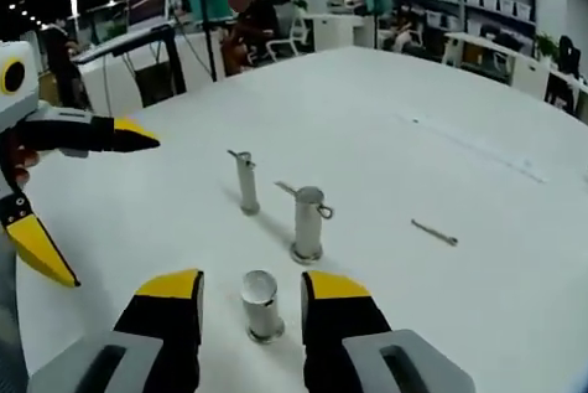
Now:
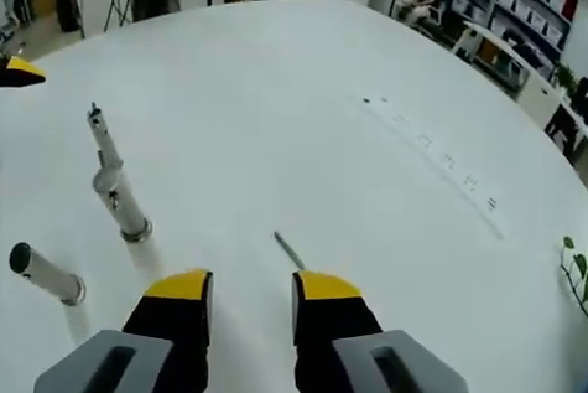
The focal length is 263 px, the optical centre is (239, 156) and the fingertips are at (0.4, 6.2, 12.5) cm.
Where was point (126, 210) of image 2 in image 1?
[307, 237]
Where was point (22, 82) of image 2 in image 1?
[131, 146]
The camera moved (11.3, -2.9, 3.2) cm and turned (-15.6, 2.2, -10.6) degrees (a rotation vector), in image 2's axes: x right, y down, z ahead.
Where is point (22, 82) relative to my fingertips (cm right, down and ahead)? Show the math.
Same point in image 1: (131, 146)
Lens distortion: too large to triangulate
Depth ~ 18.6 cm
Right of the camera ~ -21.5 cm
Down from the camera ~ -7.4 cm
From the fingertips = (right, down, depth) - fingertips = (-21.5, -7.4, 18.6) - (0.4, 6.2, 12.5) = (-21.9, -13.6, 6.1) cm
Would closing now pinch that exact spot? no
